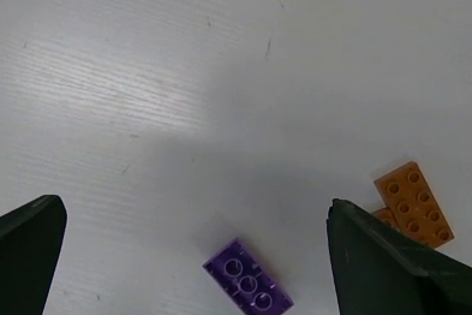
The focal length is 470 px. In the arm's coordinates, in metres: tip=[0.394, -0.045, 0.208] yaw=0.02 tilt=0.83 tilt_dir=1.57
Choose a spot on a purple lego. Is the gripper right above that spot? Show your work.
Purple lego: pixel (246, 284)
Spot straight below the gripper: (195, 164)
Gap right in the image: about 0.036 m
Gap up in the image: about -0.083 m
Image right, in the arm's axes = (cos(yaw), sin(yaw)) = (cos(0.02), sin(0.02)) = (1.000, 0.020)
Image up, in the arm's axes = (-sin(yaw), cos(yaw)) = (-0.020, 1.000)
Move = gap right * image right + gap up * image up = 0.036 * (1.000, 0.020) + (-0.083) * (-0.020, 1.000) = (0.038, -0.082) m
Target = tip + move = (0.394, -0.045) + (0.038, -0.082) = (0.432, -0.127) m
Length of the move = sqrt(0.038^2 + (-0.082)^2) = 0.090 m
Lined up (within 0.02 m)? 0.090 >= 0.02, so no
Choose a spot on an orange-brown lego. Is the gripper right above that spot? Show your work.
Orange-brown lego: pixel (412, 203)
Spot straight below the gripper: (195, 164)
Gap right in the image: about 0.155 m
Gap up in the image: about -0.026 m
Image right, in the arm's axes = (cos(yaw), sin(yaw)) = (cos(0.02), sin(0.02)) = (1.000, 0.020)
Image up, in the arm's axes = (-sin(yaw), cos(yaw)) = (-0.020, 1.000)
Move = gap right * image right + gap up * image up = 0.155 * (1.000, 0.020) + (-0.026) * (-0.020, 1.000) = (0.156, -0.023) m
Target = tip + move = (0.394, -0.045) + (0.156, -0.023) = (0.550, -0.068) m
Length of the move = sqrt(0.156^2 + (-0.023)^2) = 0.158 m
Lined up (within 0.02 m)? 0.158 >= 0.02, so no
